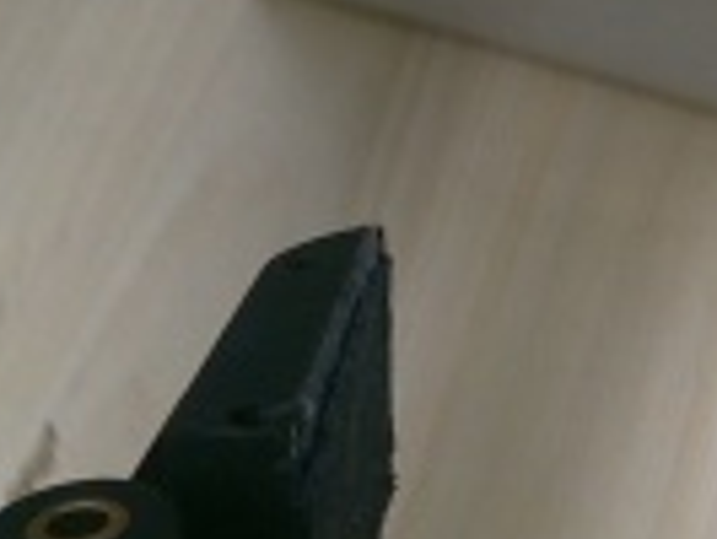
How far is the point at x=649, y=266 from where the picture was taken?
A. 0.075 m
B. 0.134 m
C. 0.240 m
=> C
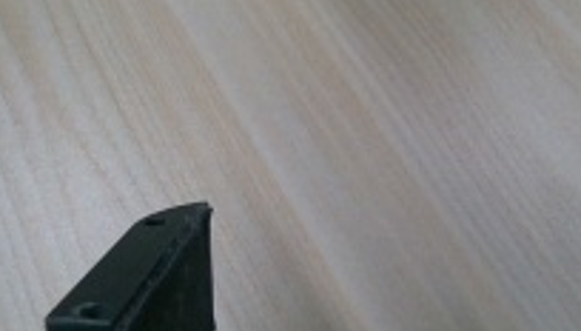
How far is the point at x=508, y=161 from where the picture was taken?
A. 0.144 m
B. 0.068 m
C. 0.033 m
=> A
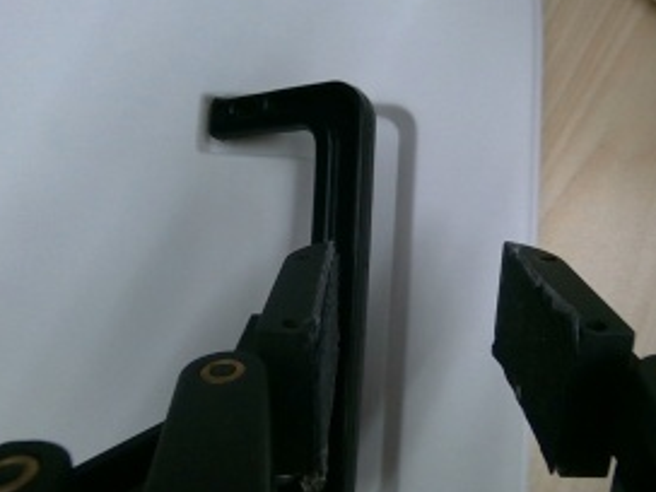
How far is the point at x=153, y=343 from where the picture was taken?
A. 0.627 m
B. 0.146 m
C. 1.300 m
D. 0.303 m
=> B
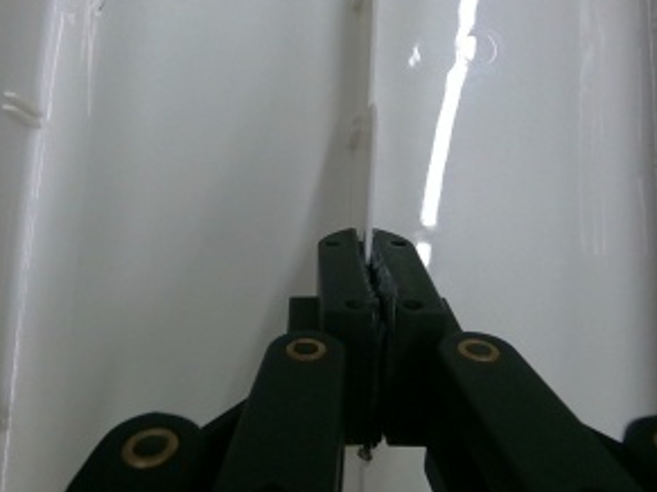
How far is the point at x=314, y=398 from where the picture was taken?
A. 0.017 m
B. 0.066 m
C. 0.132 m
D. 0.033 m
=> B
